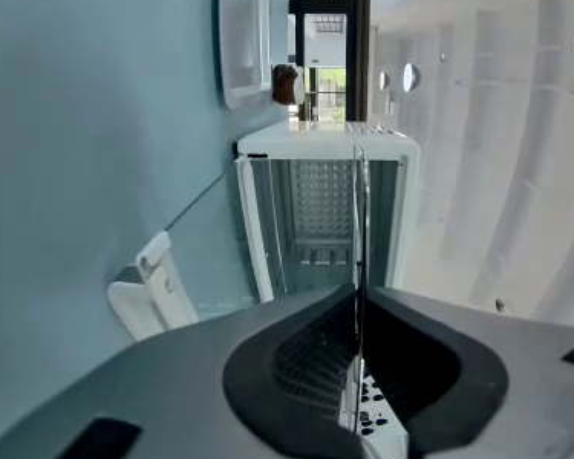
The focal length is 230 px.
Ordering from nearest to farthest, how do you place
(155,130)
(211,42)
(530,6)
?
(155,130) → (211,42) → (530,6)

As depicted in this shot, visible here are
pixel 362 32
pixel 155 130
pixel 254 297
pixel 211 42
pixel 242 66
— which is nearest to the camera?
pixel 155 130

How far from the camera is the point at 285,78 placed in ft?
1.465

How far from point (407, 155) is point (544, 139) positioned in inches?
137.77

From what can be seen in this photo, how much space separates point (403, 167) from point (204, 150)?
25.8 cm

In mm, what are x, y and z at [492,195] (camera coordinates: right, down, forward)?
(3363, -424, 2859)

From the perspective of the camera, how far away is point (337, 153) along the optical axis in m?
0.289

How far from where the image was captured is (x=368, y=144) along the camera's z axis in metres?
0.271

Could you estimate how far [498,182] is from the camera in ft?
8.756

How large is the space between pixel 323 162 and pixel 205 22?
1.303ft

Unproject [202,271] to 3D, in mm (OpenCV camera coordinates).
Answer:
(-100, 51, 289)

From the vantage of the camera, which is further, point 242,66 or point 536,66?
point 536,66

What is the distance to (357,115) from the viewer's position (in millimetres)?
721

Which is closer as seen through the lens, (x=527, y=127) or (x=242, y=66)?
(x=242, y=66)

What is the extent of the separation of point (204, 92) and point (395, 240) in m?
0.340

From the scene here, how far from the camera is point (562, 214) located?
1.572 m

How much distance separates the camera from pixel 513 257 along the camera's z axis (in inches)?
100.69

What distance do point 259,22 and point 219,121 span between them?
0.247 metres

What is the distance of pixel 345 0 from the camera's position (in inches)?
20.00

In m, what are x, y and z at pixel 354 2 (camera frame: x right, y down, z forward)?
(0.169, -0.723, 0.500)

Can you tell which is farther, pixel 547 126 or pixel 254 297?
pixel 547 126

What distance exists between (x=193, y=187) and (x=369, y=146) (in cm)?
21.8

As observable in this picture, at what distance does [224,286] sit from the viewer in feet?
1.129
